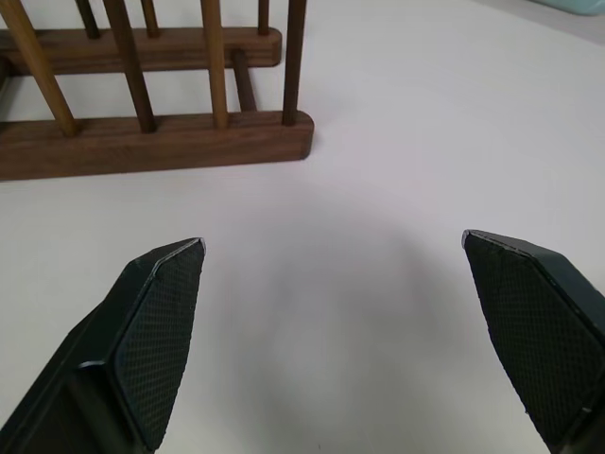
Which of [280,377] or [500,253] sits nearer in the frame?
[500,253]

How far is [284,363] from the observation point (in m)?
0.133

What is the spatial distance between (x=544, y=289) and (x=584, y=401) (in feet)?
0.061

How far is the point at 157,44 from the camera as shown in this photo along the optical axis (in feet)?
0.791

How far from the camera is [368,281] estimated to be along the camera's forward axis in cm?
15.6

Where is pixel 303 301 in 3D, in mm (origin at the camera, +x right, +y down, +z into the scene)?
(2, 30, 149)

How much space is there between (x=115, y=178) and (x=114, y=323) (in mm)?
155

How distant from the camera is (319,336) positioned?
0.141 meters

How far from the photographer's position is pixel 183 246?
88 millimetres

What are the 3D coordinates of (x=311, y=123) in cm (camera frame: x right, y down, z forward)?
(0.7, -5.6, 20.1)

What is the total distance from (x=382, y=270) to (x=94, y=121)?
0.529ft

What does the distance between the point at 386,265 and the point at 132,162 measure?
137 millimetres

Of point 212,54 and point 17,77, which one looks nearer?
point 212,54

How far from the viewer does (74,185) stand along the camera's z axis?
0.189 meters

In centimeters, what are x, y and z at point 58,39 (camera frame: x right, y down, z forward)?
(-15.4, -12.0, 23.5)

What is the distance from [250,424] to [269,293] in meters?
0.048

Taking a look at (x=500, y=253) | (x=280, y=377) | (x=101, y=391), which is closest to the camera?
(x=101, y=391)

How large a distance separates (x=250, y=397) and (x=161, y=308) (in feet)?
0.216

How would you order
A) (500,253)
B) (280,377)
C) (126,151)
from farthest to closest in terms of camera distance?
1. (126,151)
2. (280,377)
3. (500,253)

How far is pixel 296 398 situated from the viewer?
0.417ft

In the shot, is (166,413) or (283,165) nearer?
(166,413)

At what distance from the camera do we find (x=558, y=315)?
0.065 m

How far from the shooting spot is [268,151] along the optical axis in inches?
7.95
